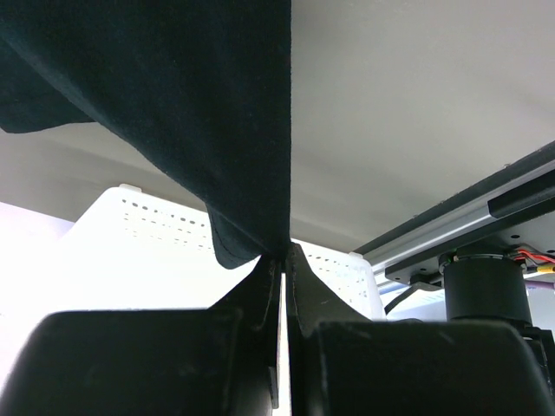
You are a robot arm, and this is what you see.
(1) Report the depth value at the spot at pixel (436, 81). In centimetres, please.
Solution: 16.9
(2) is the spot at pixel (397, 284) more distant from the lens than the spot at pixel (9, 166)
Solution: Yes.
(3) Tell me how far into the scene the spot at pixel (377, 67) sits, measured from the camera. In centimetres, please.
Solution: 16.8
(4) Taking depth into account, what's the distance between the spot at pixel (436, 81) and the spot at pixel (9, 166)? In centimetres, please.
Solution: 36.8
(5) From this vantage point, how far off is the spot at pixel (167, 401)? In centimetres, please.
Solution: 3.0
(6) So how much further back is the spot at pixel (450, 35) than the spot at pixel (289, 283), then? In centimetres, please.
Solution: 5.0
(7) Roughly how far is the spot at pixel (397, 284) from the spot at pixel (377, 67) in the actual scene? In centimetres, please.
Solution: 30.5
